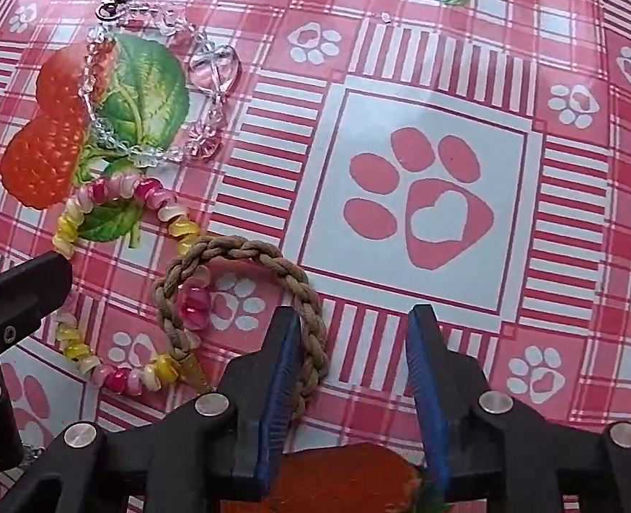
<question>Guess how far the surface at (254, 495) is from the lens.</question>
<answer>The surface at (254, 495) sits about 2.8 in away.</answer>
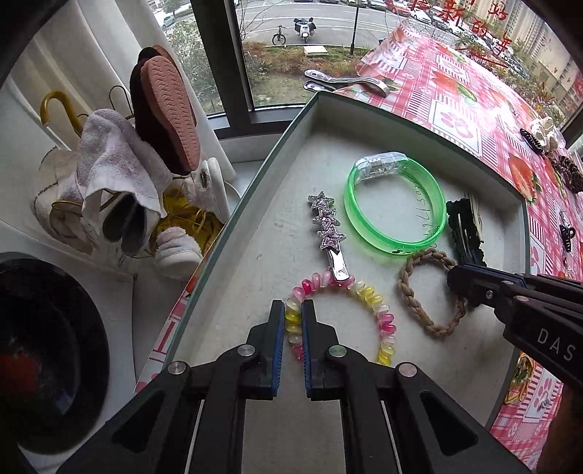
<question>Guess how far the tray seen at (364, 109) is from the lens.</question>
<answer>The tray seen at (364, 109) sits about 5.7 in away.</answer>
